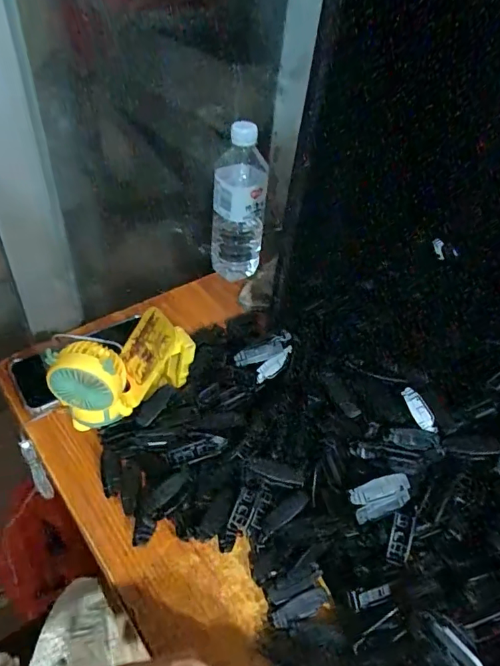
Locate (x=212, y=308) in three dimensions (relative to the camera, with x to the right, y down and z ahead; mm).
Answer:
(-50, -34, 626)

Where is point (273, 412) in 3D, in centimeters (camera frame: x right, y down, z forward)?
(2.2, 7.4, 43.4)

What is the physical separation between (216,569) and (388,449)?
0.18 m

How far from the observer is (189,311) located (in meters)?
0.62

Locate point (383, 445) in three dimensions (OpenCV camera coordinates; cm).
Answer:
(11.7, 9.9, 41.0)

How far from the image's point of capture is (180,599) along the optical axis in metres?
0.38

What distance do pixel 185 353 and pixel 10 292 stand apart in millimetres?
1215

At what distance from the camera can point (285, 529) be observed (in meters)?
0.39

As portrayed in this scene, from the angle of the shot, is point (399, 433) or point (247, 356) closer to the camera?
point (399, 433)

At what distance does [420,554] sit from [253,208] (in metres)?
0.43

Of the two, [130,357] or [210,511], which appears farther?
[130,357]

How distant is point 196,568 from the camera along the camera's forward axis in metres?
0.39

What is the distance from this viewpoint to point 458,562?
14.63 inches

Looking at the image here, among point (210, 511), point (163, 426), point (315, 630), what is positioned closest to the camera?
point (315, 630)

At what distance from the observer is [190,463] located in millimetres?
415

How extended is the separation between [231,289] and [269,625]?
41.3cm

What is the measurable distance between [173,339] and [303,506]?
0.625 ft

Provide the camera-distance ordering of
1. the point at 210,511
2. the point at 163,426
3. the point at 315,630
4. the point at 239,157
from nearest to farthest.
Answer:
1. the point at 315,630
2. the point at 210,511
3. the point at 163,426
4. the point at 239,157

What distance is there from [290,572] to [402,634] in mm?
90

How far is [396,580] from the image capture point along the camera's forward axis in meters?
0.37

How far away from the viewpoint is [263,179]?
587 millimetres

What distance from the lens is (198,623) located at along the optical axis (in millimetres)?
366

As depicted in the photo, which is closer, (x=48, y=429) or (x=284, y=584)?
(x=284, y=584)
